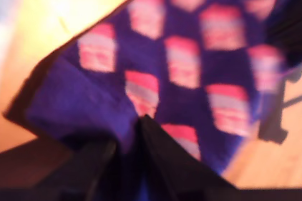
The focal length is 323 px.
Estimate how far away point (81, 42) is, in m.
0.135
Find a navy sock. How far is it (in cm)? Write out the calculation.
Position in the image: (186, 59)
Endpoints: (128, 2), (237, 146)
Span in pixels = √((237 - 128)² + (146 - 2)²) = 181 px
True span ≈ 7.9 cm
Distance = focal length × true span / span in pixels = 323 × 7.9 / 181 = 14.1 cm
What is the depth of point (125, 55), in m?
0.138
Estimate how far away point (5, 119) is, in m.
0.141
